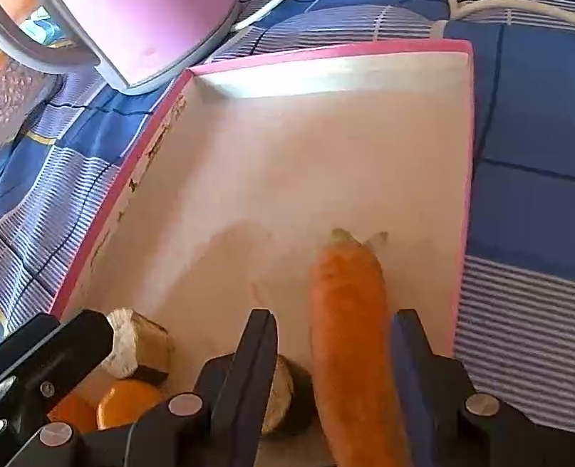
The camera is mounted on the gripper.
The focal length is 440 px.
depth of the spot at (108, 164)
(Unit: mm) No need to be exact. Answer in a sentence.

The camera sees the spot at (108, 164) at a depth of 317 millimeters.

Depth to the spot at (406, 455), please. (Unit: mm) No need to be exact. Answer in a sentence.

Along the camera's viewing axis, the spot at (406, 455) is 116 millimeters out.

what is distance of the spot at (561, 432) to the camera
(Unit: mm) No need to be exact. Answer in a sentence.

Looking through the camera, the spot at (561, 432) is about 68 millimeters away.

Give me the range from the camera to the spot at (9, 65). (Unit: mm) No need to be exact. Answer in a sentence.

The distance from the camera to the spot at (9, 65) is 434 millimeters.

